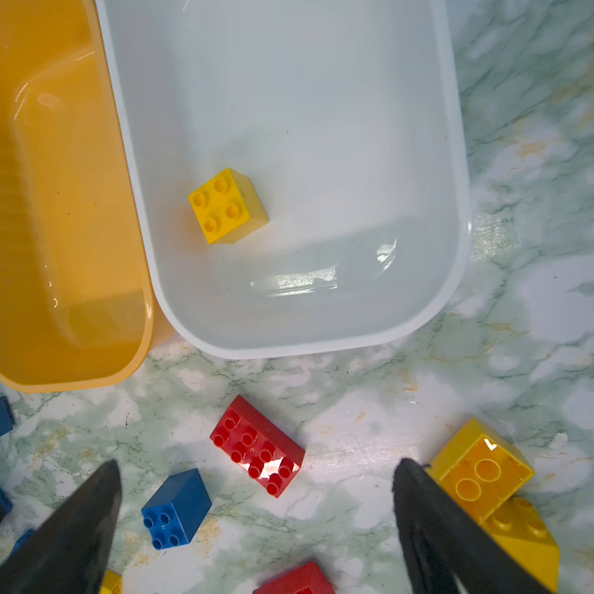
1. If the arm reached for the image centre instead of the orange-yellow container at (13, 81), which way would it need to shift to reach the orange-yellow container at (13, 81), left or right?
Left.
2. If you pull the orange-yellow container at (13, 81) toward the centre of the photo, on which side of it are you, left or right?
Right.
